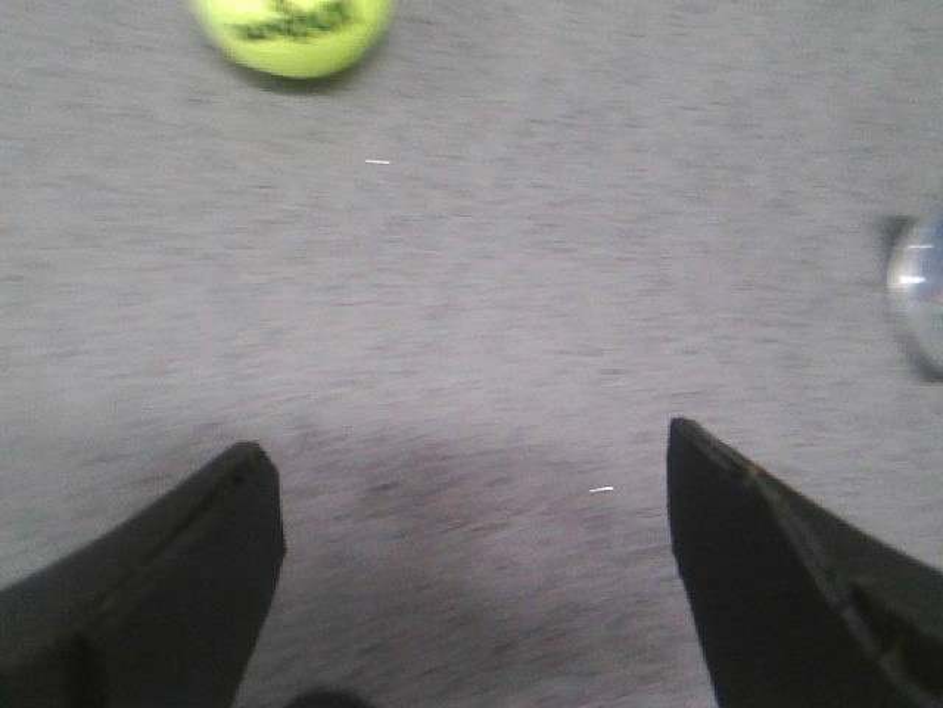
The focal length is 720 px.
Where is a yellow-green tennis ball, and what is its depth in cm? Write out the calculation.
Pixel: (283, 37)
Endpoints: (211, 39), (376, 39)
Size in pixels = 376 - 211 = 165 px
Physical size: about 6.0 cm
Distance = focal length * physical size / size in pixels = 720 * 6.0 / 165 = 26.2 cm
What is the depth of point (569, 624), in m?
0.222
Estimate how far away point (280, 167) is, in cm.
27.4
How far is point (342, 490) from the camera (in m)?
0.226
